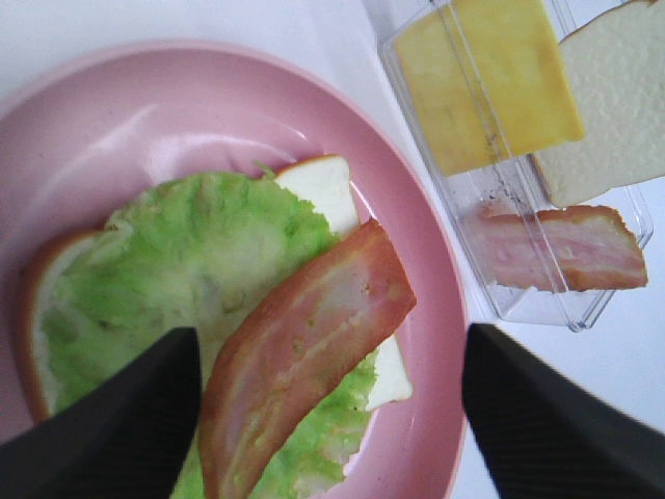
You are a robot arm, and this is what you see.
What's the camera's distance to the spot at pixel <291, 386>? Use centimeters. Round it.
approx. 16cm
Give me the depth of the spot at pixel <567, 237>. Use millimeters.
approx. 247mm
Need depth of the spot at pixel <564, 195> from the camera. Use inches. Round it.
approx. 14in
